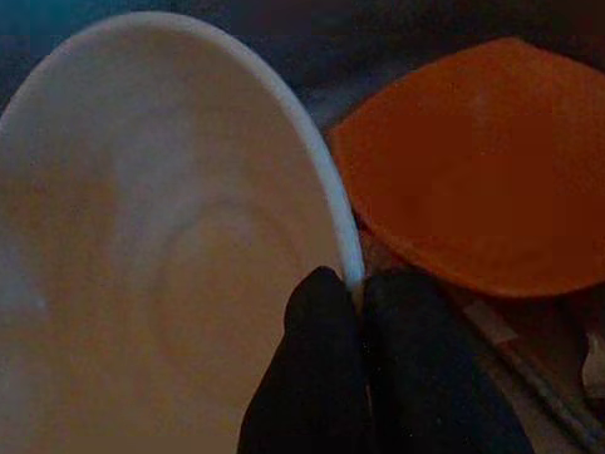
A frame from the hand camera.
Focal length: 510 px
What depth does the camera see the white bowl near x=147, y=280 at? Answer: ~17.7cm
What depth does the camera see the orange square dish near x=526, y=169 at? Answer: ~31.5cm
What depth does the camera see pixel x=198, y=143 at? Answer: ~15.4cm
